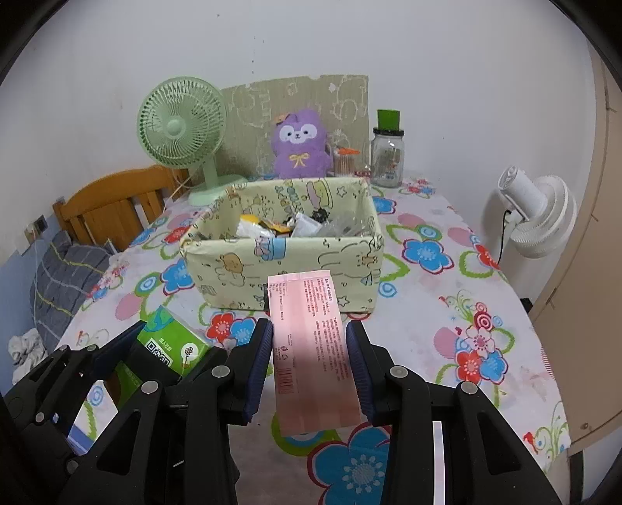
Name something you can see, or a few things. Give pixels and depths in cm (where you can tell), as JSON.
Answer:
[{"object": "white fan", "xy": [540, 217]}, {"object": "box", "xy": [280, 272]}, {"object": "green pack", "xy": [170, 345], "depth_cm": 11.0}, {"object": "pink tissue pack", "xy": [313, 349], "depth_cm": 11.5}]

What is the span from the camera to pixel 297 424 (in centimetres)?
9.8

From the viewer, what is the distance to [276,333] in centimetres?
12.3

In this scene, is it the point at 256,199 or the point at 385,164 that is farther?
the point at 385,164

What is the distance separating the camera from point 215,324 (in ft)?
0.838

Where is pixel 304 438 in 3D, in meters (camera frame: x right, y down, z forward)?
(-0.004, 0.139, 0.157)

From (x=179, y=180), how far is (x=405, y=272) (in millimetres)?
685

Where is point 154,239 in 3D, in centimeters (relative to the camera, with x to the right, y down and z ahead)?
(-33.1, -5.8, 43.5)

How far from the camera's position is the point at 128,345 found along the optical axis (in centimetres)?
10.8

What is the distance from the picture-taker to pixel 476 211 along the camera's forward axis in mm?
670

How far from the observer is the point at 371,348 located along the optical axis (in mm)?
93

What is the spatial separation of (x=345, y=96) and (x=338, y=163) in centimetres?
19.5

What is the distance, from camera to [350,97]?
0.510 m

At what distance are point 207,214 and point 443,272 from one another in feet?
1.024

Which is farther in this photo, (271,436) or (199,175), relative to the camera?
(199,175)

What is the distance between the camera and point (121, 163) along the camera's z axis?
61.5cm

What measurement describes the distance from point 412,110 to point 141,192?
0.906m
